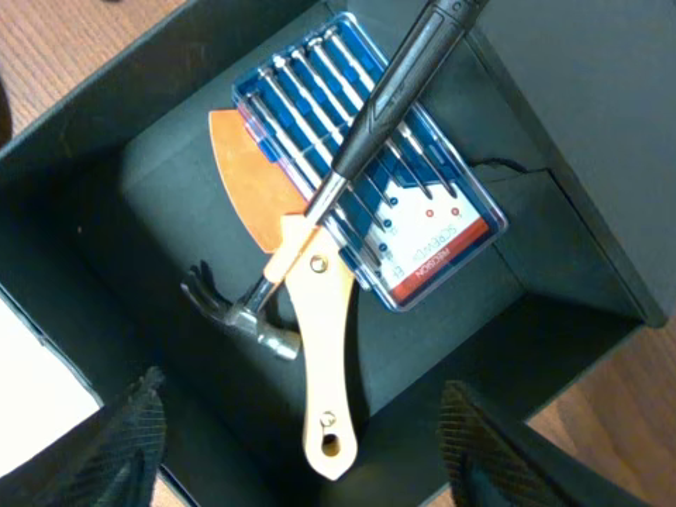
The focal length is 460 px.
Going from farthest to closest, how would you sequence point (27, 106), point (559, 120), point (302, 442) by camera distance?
point (302, 442) → point (27, 106) → point (559, 120)

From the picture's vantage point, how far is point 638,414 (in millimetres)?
295

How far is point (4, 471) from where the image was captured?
0.712ft

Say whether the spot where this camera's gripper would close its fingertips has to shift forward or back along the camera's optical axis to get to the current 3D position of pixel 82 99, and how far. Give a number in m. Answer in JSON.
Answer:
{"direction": "forward", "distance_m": 0.053}

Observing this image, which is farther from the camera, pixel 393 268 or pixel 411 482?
pixel 393 268

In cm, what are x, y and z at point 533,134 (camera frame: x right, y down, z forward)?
(7.4, -4.5, 18.0)

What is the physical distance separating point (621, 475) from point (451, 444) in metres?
0.27

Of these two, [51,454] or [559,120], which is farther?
[559,120]

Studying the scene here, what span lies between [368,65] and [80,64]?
0.14m

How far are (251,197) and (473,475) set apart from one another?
167 mm

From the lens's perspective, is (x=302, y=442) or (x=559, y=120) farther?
(x=302, y=442)

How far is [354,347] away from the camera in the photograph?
24.8cm

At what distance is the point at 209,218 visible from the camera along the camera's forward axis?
22.7 cm

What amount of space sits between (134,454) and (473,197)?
190 millimetres

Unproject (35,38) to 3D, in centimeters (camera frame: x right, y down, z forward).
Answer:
(-14.4, -10.2, 20.4)

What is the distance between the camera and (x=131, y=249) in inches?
8.67

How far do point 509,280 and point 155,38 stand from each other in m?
0.21

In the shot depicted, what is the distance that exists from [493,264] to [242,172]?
0.477ft

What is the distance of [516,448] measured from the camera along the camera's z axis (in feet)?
0.23

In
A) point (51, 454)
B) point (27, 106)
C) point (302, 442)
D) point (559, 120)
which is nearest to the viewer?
point (51, 454)

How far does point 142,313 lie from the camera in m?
0.22

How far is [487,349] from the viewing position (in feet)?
0.80

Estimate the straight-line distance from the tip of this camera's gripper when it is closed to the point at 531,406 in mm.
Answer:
136

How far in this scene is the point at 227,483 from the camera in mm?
199

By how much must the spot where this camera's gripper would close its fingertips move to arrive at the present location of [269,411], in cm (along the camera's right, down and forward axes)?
(-2.8, 5.0, 14.7)

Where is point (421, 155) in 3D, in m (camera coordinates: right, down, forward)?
(0.039, -0.047, 0.222)

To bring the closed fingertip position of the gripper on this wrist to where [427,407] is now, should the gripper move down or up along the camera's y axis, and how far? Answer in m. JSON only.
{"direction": "down", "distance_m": 0.043}
